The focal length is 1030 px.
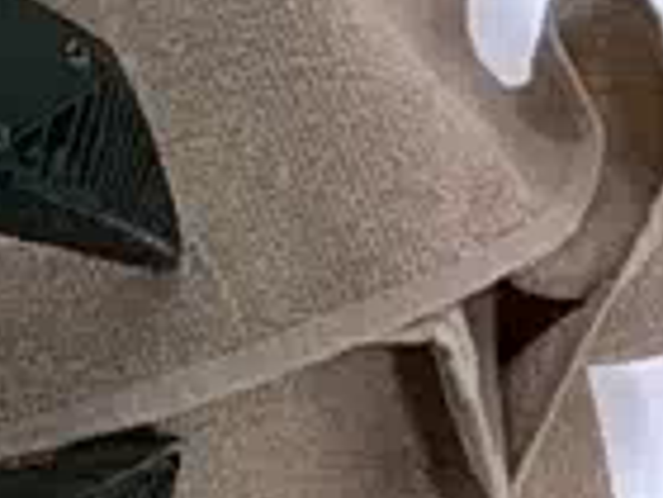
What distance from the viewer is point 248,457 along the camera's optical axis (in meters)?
0.23

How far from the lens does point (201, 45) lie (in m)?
0.23

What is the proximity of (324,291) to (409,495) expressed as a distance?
0.251 feet

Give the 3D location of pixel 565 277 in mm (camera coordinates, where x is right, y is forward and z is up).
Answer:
(61, 262, -7)

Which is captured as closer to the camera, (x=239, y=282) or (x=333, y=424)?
(x=239, y=282)

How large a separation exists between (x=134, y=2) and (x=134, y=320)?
69 millimetres

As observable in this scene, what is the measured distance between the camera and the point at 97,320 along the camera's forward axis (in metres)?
0.21

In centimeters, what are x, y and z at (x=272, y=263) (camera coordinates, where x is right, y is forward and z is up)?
(-1.1, 21.3, -0.3)

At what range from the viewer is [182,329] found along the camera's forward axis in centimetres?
21.2

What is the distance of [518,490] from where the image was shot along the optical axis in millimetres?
269

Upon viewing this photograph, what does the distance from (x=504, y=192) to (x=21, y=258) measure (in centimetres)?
10.3

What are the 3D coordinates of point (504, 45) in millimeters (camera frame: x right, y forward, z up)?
(66, 387, 76)

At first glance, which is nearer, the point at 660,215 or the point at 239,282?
the point at 239,282

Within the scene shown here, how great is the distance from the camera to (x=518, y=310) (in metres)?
0.28

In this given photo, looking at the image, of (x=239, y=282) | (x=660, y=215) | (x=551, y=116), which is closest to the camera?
(x=239, y=282)

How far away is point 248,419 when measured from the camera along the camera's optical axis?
23.6 centimetres

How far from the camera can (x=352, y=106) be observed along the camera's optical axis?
0.22m

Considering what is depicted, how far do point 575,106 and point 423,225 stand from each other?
93mm

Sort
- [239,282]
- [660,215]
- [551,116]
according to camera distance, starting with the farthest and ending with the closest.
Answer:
[551,116], [660,215], [239,282]

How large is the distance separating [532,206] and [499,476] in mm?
70

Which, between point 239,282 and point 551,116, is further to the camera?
point 551,116

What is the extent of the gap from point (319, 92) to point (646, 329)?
128mm

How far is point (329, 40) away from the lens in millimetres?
222
